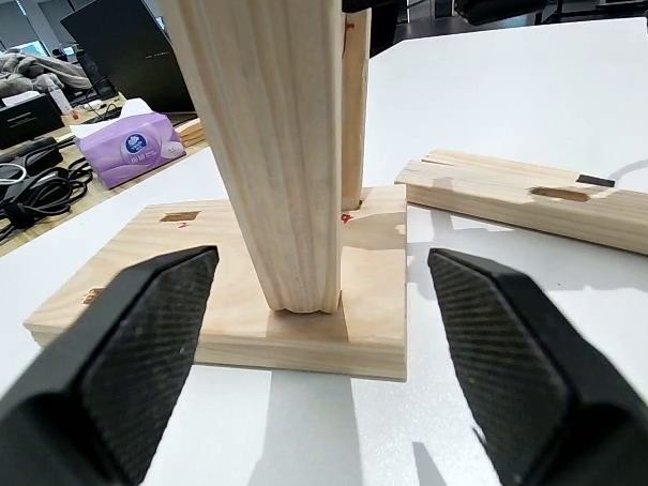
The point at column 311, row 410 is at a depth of 148 mm.
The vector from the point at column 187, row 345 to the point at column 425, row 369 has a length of 114 mm.
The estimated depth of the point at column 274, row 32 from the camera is 66 mm.
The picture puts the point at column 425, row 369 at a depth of 153 mm.
